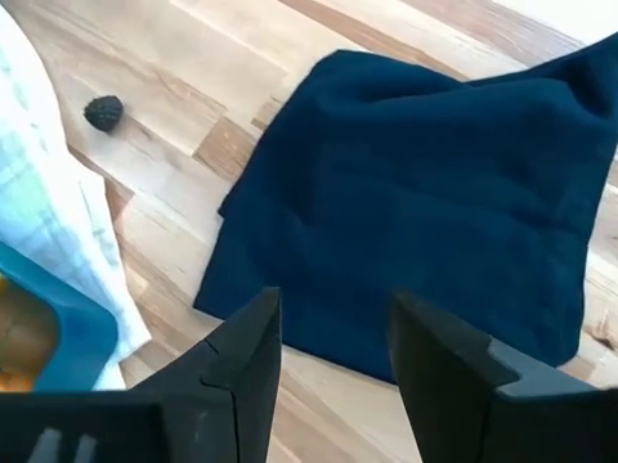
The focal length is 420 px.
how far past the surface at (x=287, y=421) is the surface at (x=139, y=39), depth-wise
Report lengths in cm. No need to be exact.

6

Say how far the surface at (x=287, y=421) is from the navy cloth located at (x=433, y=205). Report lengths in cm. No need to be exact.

16

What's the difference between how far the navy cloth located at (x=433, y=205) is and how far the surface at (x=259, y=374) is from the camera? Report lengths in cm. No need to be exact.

18

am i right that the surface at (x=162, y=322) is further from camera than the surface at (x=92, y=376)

yes

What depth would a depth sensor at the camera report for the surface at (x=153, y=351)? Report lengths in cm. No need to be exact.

28

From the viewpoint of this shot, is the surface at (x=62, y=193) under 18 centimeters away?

no

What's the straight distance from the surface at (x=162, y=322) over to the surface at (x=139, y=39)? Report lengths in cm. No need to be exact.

22

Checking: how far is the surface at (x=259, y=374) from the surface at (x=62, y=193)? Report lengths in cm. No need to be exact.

26

